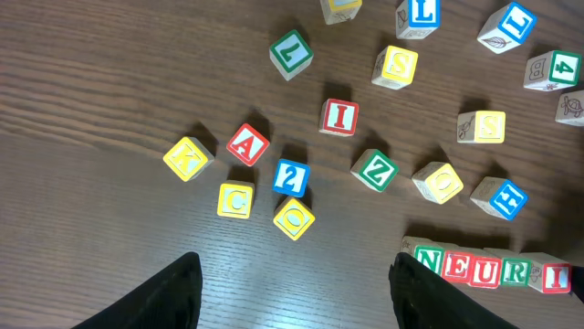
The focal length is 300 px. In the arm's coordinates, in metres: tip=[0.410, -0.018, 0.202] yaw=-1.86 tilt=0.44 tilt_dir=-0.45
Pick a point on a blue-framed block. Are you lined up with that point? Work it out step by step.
Blue-framed block: pixel (286, 188)
Going straight down, the gripper lands at: (277, 193)
Gap right in the image ≈ 0.008 m
Gap up in the image ≈ 0.008 m
Image right, in the arm's axes = (cos(yaw), sin(yaw)) = (cos(-1.86), sin(-1.86)) = (-0.285, -0.958)
Image up, in the arm's axes = (-sin(yaw), cos(yaw)) = (0.958, -0.285)
Move = gap right × image right + gap up × image up = 0.008 × (-0.285, -0.958) + 0.008 × (0.958, -0.285) = (0.005, -0.010) m
Goal = tip + move = (0.410, -0.018) + (0.005, -0.010) = (0.415, -0.028) m
Length of the move = √(0.005² + (-0.010)²) = 0.011 m
Lined up (within 0.02 m)? 0.011 < 0.02, so yes
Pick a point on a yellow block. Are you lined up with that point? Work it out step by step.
Yellow block: pixel (295, 217)
Going straight down, the gripper lands at: (277, 193)
Gap right in the image ≈ 0.016 m
Gap up in the image ≈ -0.019 m
Image right, in the arm's axes = (cos(yaw), sin(yaw)) = (cos(-1.86), sin(-1.86)) = (-0.285, -0.958)
Image up, in the arm's axes = (-sin(yaw), cos(yaw)) = (0.958, -0.285)
Move = gap right × image right + gap up × image up = 0.016 × (-0.285, -0.958) + (-0.019) × (0.958, -0.285) = (-0.023, -0.010) m
Goal = tip + move = (0.410, -0.018) + (-0.023, -0.010) = (0.387, -0.028) m
Length of the move = √((-0.023)² + (-0.010)²) = 0.025 m
Lined up (within 0.02 m)? 0.025 ≥ 0.02, so no
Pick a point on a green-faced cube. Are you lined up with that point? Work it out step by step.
Green-faced cube: pixel (374, 169)
Going straight down, the gripper lands at: (277, 193)
Gap right in the image ≈ 0.090 m
Gap up in the image ≈ 0.027 m
Image right, in the arm's axes = (cos(yaw), sin(yaw)) = (cos(-1.86), sin(-1.86)) = (-0.285, -0.958)
Image up, in the arm's axes = (-sin(yaw), cos(yaw)) = (0.958, -0.285)
Move = gap right × image right + gap up × image up = 0.090 × (-0.285, -0.958) + 0.027 × (0.958, -0.285) = (0.000, -0.094) m
Goal = tip + move = (0.410, -0.018) + (0.000, -0.094) = (0.410, -0.112) m
Length of the move = √(0.000² + (-0.094)²) = 0.094 m
Lined up (within 0.02 m)? 0.094 ≥ 0.02, so no
